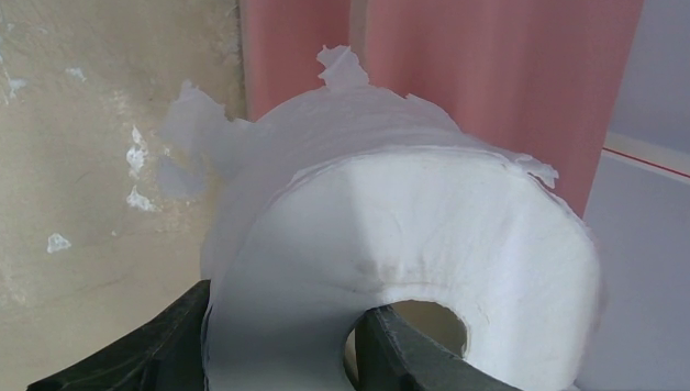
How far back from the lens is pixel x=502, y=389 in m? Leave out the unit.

0.071

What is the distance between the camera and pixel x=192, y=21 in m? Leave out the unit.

0.344

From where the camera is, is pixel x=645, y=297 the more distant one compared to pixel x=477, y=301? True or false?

true

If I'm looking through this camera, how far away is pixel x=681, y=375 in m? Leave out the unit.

0.540

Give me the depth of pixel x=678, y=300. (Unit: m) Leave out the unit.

0.518

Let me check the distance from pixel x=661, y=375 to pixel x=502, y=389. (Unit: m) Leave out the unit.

0.622

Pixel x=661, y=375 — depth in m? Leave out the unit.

0.560

